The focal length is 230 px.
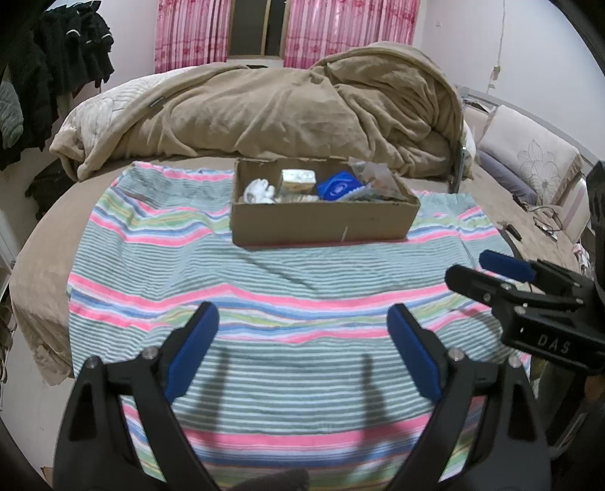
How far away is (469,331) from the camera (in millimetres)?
165

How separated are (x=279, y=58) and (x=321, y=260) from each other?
9.610 feet

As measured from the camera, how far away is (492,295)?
0.10m

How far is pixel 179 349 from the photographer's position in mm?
72

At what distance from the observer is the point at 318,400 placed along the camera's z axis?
0.395 ft

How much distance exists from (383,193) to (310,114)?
31.5 cm

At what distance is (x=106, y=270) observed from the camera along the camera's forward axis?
0.22 meters

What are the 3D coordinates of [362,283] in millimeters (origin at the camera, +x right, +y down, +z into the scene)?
(71, 46, 260)

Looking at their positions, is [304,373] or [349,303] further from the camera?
[349,303]

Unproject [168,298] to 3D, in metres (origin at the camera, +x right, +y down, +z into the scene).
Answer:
(-0.151, 0.062, 0.229)

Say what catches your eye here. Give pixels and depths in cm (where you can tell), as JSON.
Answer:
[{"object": "pale carton", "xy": [298, 180], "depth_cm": 30.7}, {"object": "striped cloth", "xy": [265, 287], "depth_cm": 24.0}, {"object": "crumpled tan blanket", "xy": [287, 110], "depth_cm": 49.3}, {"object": "clear bag", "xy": [373, 178]}, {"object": "white glove", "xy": [259, 192], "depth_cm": 30.2}, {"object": "blue packet", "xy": [338, 186], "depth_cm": 30.6}]

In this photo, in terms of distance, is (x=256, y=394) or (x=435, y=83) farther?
(x=435, y=83)

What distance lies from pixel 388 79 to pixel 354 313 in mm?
595

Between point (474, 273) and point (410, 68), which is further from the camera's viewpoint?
point (410, 68)

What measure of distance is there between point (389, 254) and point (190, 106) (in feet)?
1.79

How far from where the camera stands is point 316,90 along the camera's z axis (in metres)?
0.55

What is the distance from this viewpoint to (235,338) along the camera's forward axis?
154 millimetres

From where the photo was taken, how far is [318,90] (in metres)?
0.56
